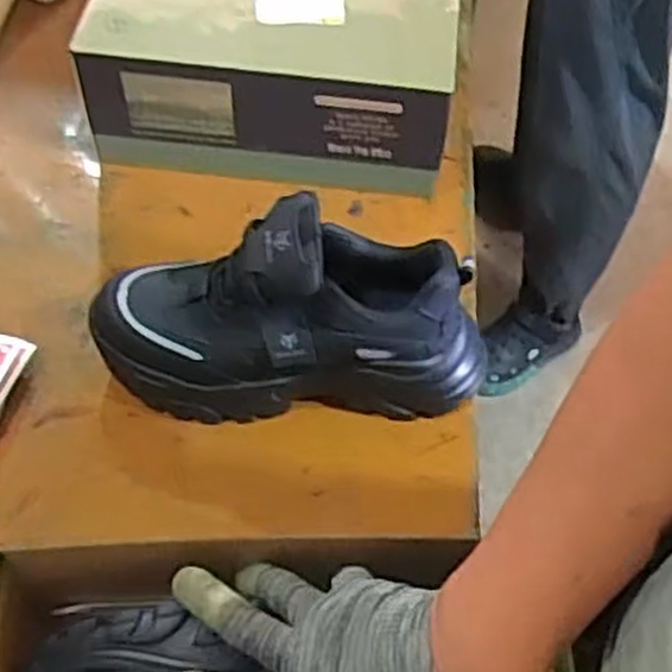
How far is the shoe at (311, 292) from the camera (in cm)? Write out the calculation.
Edge pixels: (89, 332), (476, 322)
Real span parallel to the image plane ~ 29.0 cm
Span in the image = sqrt((476 - 89)**2 + (332 - 322)**2) = 387 px
Focal length ~ 900 px
Distance from the camera = focal length * real span / span in the image = 900 * 29.0 / 387 = 67.4 cm
